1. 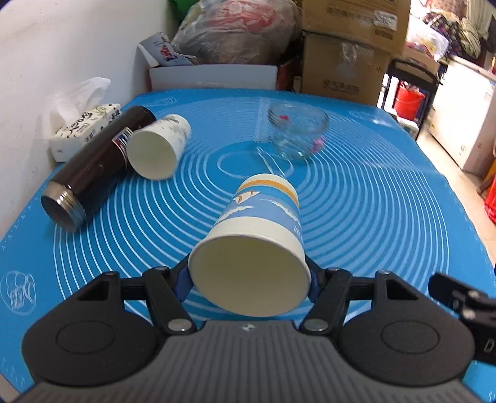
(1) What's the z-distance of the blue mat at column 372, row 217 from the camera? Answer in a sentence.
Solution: The blue mat at column 372, row 217 is at a depth of 23.5 cm.
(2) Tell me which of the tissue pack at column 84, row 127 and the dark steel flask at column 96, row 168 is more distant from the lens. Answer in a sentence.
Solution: Ranking the tissue pack at column 84, row 127 and the dark steel flask at column 96, row 168 by depth, the farther comes out as the tissue pack.
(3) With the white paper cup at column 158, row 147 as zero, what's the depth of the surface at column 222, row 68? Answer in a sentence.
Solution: The camera's distance to the surface at column 222, row 68 is greater than its distance to the white paper cup at column 158, row 147 by 27.3 cm.
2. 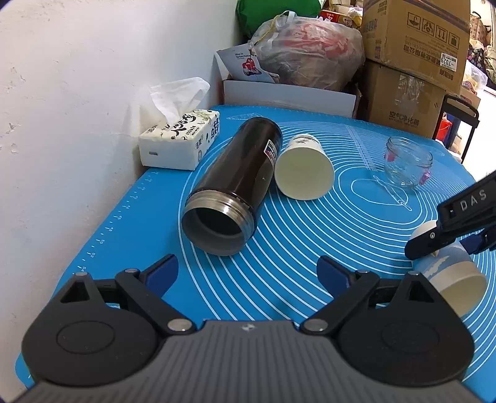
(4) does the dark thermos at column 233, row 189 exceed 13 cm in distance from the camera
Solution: yes
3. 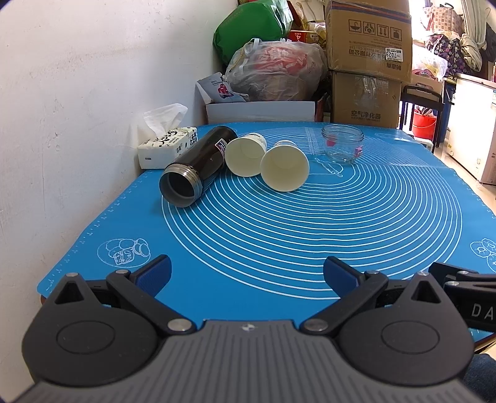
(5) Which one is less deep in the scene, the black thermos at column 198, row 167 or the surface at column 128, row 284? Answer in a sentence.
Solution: Looking at the black thermos at column 198, row 167 and the surface at column 128, row 284, the camera sits closer to the surface at column 128, row 284.
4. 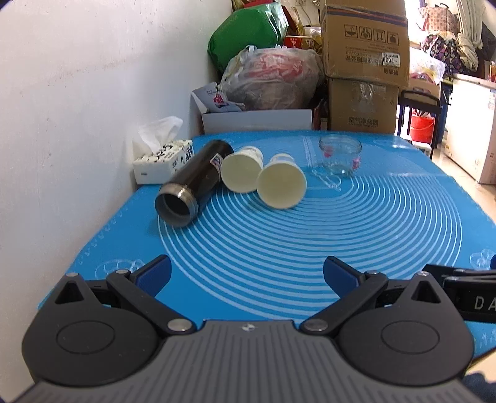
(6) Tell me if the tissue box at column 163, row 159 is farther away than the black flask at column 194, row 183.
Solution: yes
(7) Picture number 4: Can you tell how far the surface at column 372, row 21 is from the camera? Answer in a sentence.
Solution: Looking through the camera, the surface at column 372, row 21 is about 42.9 cm away.
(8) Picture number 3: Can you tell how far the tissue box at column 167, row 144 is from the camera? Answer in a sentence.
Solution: The depth of the tissue box at column 167, row 144 is 41.8 cm.
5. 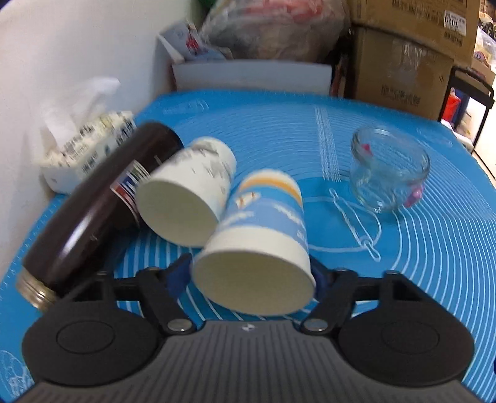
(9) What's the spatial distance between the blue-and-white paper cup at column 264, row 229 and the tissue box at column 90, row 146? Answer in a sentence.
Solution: distance from the blue-and-white paper cup at column 264, row 229 to the tissue box at column 90, row 146 is roughly 23.4 cm
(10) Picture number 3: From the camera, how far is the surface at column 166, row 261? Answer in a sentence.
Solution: The depth of the surface at column 166, row 261 is 13.0 cm.
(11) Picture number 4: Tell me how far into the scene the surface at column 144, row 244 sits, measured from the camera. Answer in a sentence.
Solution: Looking through the camera, the surface at column 144, row 244 is about 28.9 cm away.
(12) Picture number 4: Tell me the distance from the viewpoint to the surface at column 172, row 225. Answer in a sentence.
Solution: From where the picture was taken, the surface at column 172, row 225 is about 30.7 cm away.
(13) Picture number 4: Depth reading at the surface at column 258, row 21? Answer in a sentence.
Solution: The surface at column 258, row 21 is at a depth of 65.5 cm.
